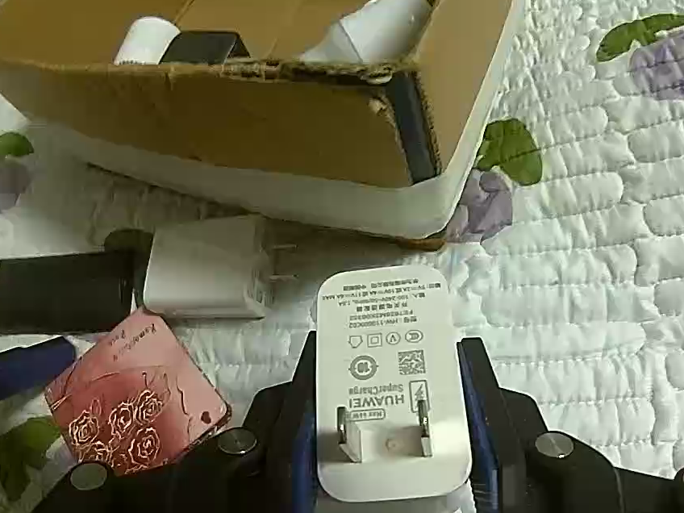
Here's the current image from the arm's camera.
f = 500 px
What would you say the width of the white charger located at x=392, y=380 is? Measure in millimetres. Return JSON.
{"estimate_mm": 27}

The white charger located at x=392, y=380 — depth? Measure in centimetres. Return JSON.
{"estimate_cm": 9.0}

